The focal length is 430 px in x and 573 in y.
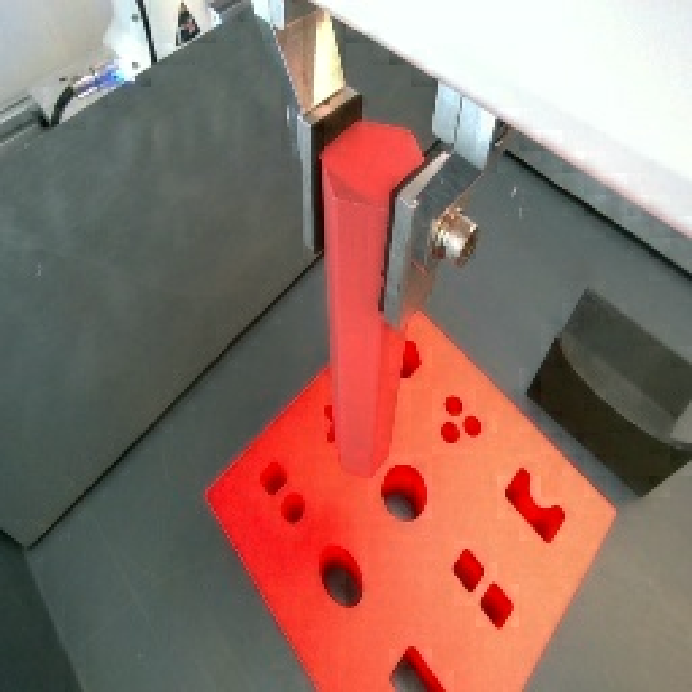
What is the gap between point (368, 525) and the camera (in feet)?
1.057

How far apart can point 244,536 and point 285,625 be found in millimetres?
57

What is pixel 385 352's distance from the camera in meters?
0.162

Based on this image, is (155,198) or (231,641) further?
(155,198)

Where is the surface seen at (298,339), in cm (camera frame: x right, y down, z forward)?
(-4.2, -0.8, 45.7)

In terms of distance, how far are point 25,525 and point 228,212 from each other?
10.92 inches

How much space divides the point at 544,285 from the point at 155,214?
1.379 feet

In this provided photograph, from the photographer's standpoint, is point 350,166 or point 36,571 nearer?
point 350,166

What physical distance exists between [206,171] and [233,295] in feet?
0.316

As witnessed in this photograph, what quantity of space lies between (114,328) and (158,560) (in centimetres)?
15.8

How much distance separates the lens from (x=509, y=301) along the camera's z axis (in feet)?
1.561

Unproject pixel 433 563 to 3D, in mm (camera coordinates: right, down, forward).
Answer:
(71, 118, 310)

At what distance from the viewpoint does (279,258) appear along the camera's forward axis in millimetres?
469

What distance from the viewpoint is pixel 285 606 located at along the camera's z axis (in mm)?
299

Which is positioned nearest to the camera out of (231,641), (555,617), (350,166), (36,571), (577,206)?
(350,166)

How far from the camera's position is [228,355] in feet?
1.476

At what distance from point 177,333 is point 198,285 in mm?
42

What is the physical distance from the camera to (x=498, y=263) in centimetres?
49.9

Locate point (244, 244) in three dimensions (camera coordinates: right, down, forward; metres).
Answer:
(-0.098, -0.083, 0.446)

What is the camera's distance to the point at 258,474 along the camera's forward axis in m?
0.341

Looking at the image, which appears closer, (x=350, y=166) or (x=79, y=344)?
(x=350, y=166)

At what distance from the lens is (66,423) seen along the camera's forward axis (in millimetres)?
359

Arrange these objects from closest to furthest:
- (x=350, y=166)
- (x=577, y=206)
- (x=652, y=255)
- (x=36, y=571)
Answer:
(x=350, y=166) → (x=36, y=571) → (x=652, y=255) → (x=577, y=206)
